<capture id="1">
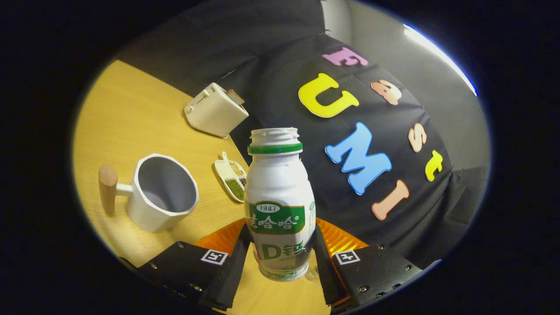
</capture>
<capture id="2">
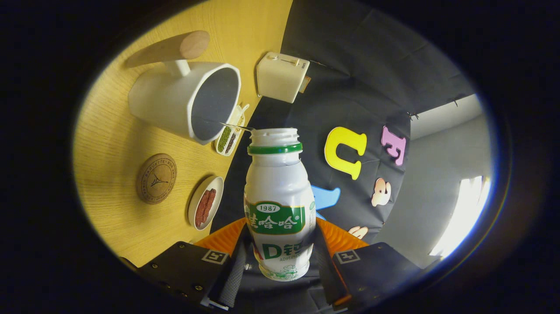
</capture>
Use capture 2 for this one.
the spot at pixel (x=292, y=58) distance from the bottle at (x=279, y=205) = 0.596 m
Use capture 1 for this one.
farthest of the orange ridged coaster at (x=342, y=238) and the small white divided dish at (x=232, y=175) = The small white divided dish
